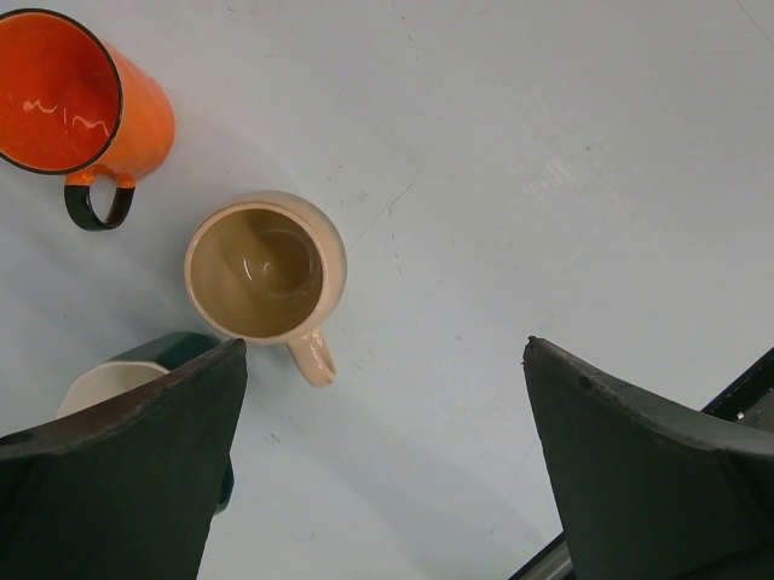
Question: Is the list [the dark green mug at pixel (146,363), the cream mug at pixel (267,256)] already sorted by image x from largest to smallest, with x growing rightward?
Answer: no

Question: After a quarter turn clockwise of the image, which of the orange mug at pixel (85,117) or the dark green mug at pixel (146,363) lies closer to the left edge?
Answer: the dark green mug

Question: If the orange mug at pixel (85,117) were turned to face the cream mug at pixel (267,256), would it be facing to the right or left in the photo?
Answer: right

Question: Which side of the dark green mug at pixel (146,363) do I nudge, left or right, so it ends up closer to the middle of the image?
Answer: left

